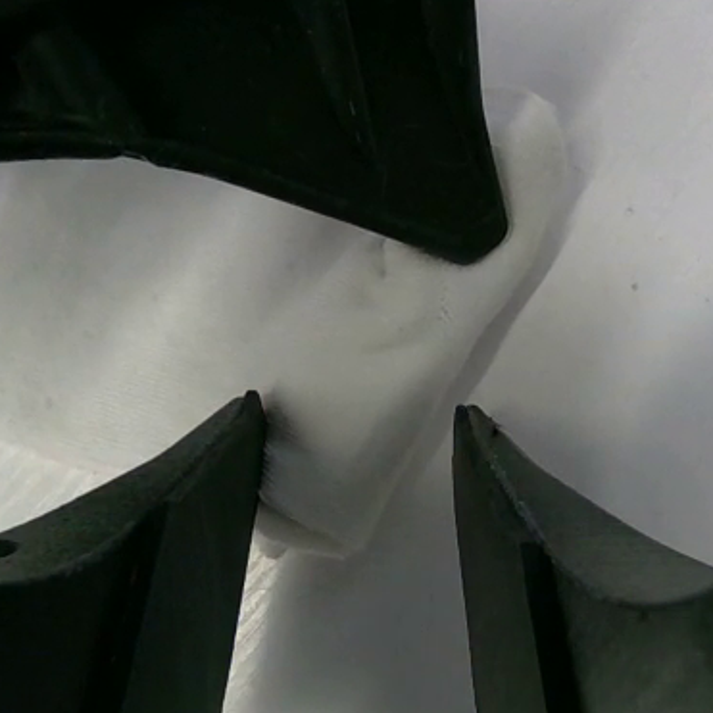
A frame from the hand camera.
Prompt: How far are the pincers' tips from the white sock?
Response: 8.2cm

